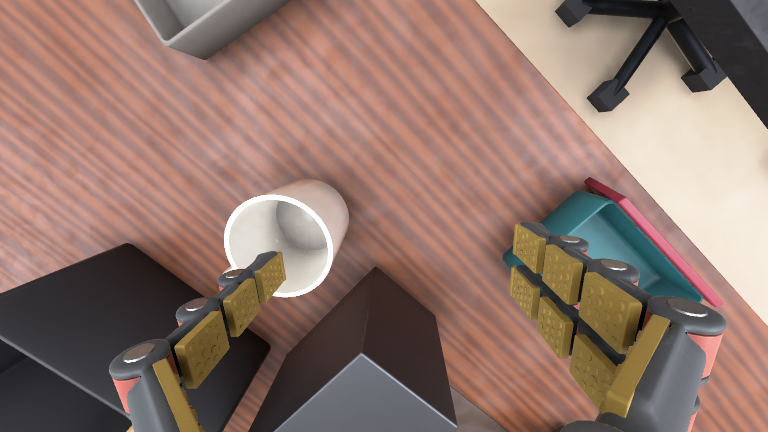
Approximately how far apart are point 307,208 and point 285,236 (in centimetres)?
12.1

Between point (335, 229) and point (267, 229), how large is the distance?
0.095m

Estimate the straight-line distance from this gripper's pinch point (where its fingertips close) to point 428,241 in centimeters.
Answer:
16.4

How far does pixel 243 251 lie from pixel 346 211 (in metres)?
0.106

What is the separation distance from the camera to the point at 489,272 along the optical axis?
1.089 feet

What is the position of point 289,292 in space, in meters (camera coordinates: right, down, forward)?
(-0.081, 0.066, 0.243)

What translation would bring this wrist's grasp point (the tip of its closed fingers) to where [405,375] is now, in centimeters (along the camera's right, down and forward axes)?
(1.0, 9.6, 5.2)

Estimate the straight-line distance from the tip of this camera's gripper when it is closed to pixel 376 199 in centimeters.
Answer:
15.5

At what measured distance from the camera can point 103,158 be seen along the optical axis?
1.034ft

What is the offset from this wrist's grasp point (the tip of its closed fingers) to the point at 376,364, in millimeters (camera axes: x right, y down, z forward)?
(-12, 81, 38)

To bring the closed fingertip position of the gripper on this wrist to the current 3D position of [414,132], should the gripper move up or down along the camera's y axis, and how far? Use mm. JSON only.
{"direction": "up", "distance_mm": 113}

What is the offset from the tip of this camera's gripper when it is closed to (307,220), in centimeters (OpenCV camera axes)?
(-9.3, -2.2, 15.1)

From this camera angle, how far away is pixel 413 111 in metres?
0.286

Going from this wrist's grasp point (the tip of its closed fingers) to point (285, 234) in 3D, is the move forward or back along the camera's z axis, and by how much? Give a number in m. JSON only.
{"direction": "forward", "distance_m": 0.157}

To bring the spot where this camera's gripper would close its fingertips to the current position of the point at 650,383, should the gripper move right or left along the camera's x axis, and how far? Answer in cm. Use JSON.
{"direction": "right", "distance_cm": 4.6}

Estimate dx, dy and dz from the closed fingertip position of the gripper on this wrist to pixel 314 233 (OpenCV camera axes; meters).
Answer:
(-0.086, -0.007, 0.155)

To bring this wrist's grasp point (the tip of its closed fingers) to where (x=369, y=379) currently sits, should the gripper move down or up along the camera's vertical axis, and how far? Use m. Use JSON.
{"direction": "down", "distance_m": 0.093}

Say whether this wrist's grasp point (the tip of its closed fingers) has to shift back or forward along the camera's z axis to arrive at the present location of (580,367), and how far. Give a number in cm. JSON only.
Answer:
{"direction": "back", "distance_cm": 6.2}

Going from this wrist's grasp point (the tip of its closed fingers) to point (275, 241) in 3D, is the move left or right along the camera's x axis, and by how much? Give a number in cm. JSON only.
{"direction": "left", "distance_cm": 12.3}

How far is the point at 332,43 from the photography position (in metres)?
0.273
